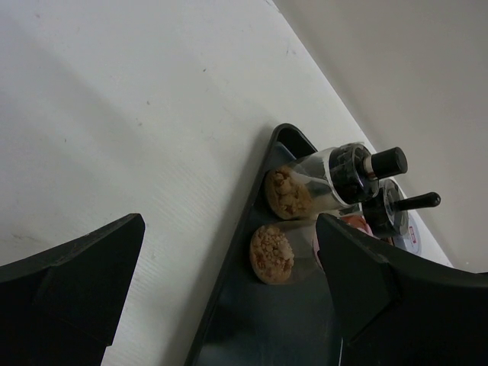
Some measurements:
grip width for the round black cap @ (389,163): 2.9 centimeters
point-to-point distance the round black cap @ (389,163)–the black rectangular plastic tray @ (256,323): 19.2 centimeters
